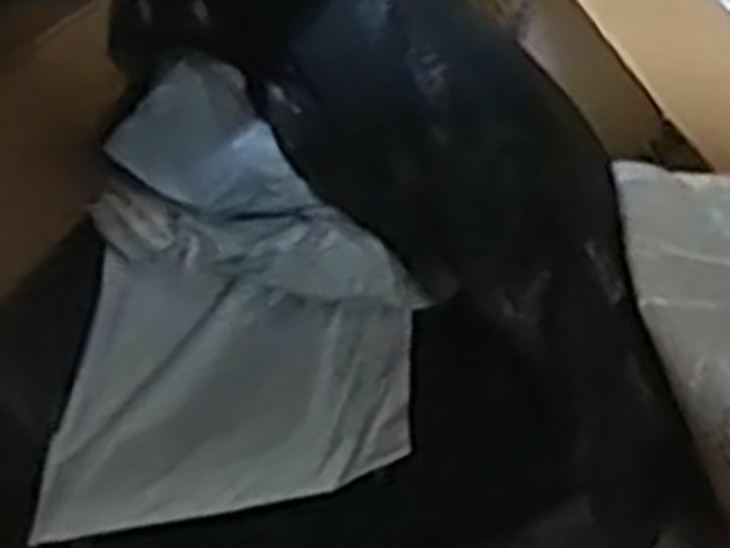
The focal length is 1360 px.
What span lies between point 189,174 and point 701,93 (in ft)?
0.820

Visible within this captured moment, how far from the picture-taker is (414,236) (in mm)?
641

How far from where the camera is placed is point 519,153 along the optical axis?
584 millimetres

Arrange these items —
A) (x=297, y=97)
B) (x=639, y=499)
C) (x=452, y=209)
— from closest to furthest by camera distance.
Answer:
1. (x=639, y=499)
2. (x=452, y=209)
3. (x=297, y=97)

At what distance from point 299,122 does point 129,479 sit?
0.185 meters

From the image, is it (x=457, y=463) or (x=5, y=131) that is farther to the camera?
(x=5, y=131)

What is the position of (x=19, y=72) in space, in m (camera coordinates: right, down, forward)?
(-0.153, -0.090, 0.627)

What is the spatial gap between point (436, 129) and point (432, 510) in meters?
0.166

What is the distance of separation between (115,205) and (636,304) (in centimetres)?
27.0

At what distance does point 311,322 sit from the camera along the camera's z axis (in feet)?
2.182

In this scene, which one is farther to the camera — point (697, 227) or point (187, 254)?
point (187, 254)

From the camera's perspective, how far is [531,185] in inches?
22.77

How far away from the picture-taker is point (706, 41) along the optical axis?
64.8 centimetres

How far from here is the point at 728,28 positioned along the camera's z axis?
25.65 inches

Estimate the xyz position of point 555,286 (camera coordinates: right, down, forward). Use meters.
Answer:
(0.080, 0.005, 0.567)

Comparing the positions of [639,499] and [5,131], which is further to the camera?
[5,131]

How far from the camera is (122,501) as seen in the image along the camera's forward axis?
60.4 cm

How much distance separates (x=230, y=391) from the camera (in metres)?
0.648

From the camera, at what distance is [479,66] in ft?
1.933

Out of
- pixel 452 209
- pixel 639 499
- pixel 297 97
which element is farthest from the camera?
pixel 297 97

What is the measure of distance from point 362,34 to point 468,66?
6.6 centimetres

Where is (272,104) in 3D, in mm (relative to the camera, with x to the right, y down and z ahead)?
(-44, -82, 666)

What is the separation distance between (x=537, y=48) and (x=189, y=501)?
0.887ft
